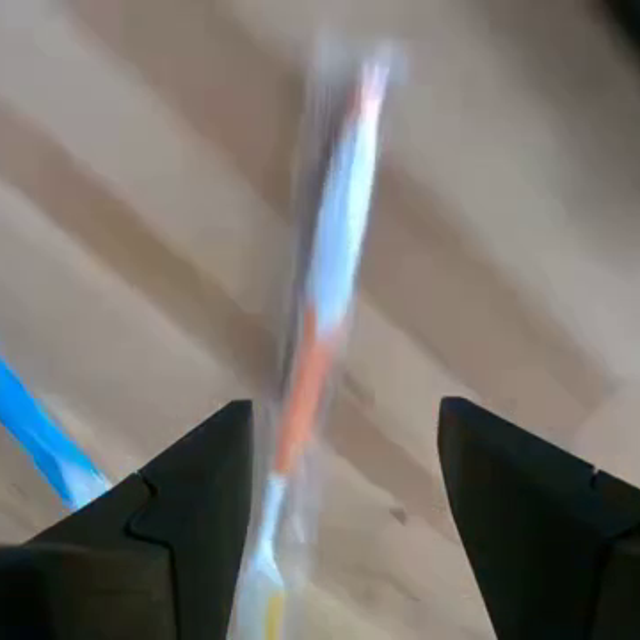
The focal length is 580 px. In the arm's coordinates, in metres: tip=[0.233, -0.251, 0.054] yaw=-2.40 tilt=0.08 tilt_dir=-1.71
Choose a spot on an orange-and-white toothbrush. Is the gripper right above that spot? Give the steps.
Orange-and-white toothbrush: at (322, 304)
Going straight down, the gripper lands at: (322, 313)
Error right in the picture ≈ 0.000 m
Error up in the picture ≈ 0.003 m
Picture right, in the arm's axes = (cos(yaw), sin(yaw)) = (cos(-2.40), sin(-2.40)) = (-0.737, -0.675)
Picture up, in the arm's axes = (-sin(yaw), cos(yaw)) = (0.675, -0.737)
Move = error right × picture right + error up × picture up = 0.000 × (-0.737, -0.675) + 0.003 × (0.675, -0.737) = (0.002, -0.002) m
New position = tip + move = (0.233, -0.251) + (0.002, -0.002) = (0.235, -0.253) m
Distance to move = √(0.002² + (-0.002)²) = 0.003 m
Lined up (within 0.02 m)? 0.003 < 0.02, so yes
